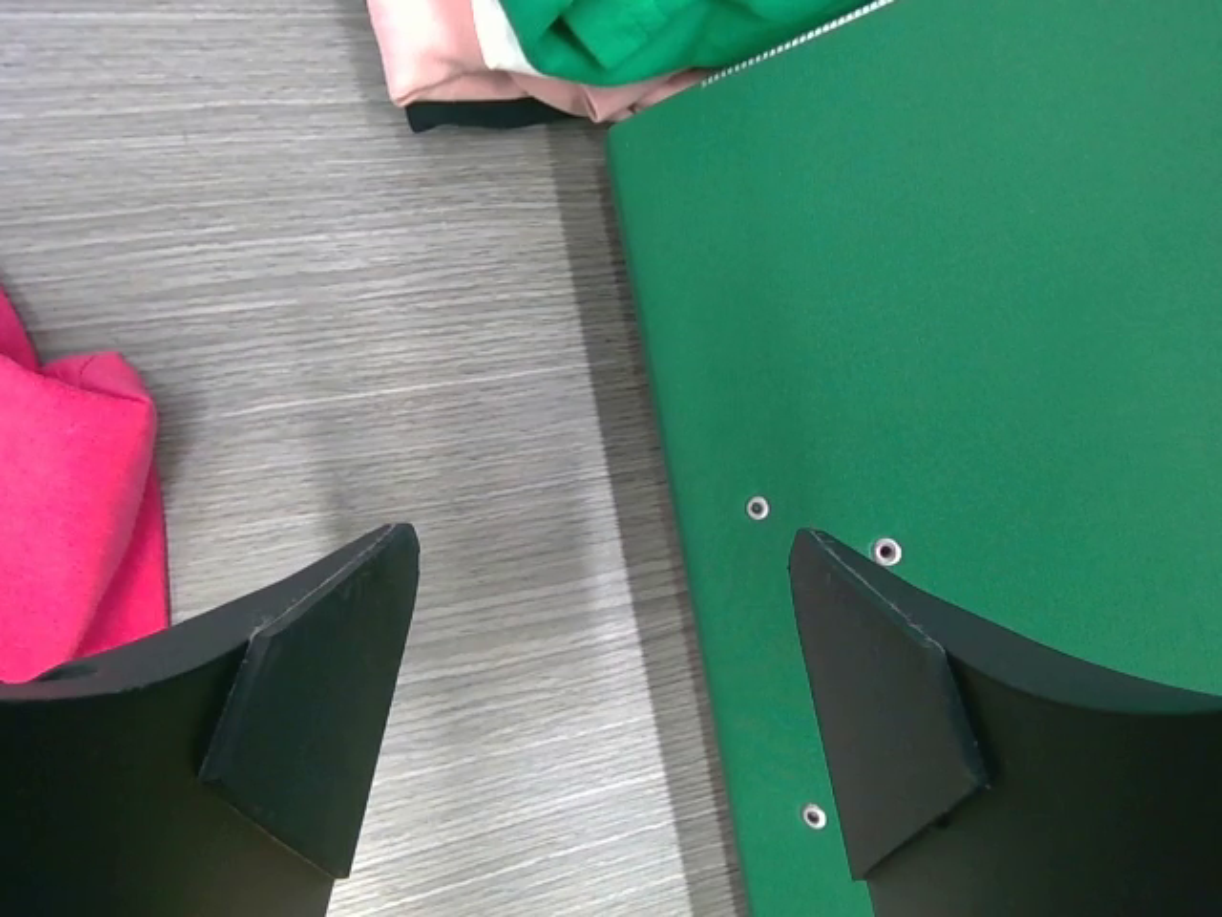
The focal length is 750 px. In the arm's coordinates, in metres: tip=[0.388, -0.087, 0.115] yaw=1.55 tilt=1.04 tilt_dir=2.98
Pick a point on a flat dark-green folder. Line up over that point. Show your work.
Flat dark-green folder: pixel (936, 287)
Spot straight below the gripper: (534, 557)
Error right in the picture: about 0.078 m
Error up in the picture: about 0.061 m
Picture right, in the arm's axes = (cos(yaw), sin(yaw)) = (cos(1.55), sin(1.55)) = (0.021, 1.000)
Picture up, in the arm's axes = (-sin(yaw), cos(yaw)) = (-1.000, 0.021)
Move = error right * picture right + error up * picture up = 0.078 * (0.021, 1.000) + 0.061 * (-1.000, 0.021) = (-0.059, 0.079) m
Target = tip + move = (0.388, -0.087) + (-0.059, 0.079) = (0.329, -0.008) m
Length of the move = sqrt((-0.059)^2 + 0.079^2) = 0.099 m
Lined up before the move (within 0.02 m)? 0.099 >= 0.02, so no
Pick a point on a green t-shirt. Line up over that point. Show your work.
Green t-shirt: pixel (631, 29)
Spot straight below the gripper: (534, 557)
Error right in the picture: about 0.007 m
Error up in the picture: about 0.122 m
Picture right, in the arm's axes = (cos(yaw), sin(yaw)) = (cos(1.55), sin(1.55)) = (0.021, 1.000)
Picture up, in the arm's axes = (-sin(yaw), cos(yaw)) = (-1.000, 0.021)
Move = error right * picture right + error up * picture up = 0.007 * (0.021, 1.000) + 0.122 * (-1.000, 0.021) = (-0.122, 0.010) m
Target = tip + move = (0.388, -0.087) + (-0.122, 0.010) = (0.266, -0.077) m
Length of the move = sqrt((-0.122)^2 + 0.010^2) = 0.122 m
Lined up before the move (within 0.02 m)? 0.122 >= 0.02, so no
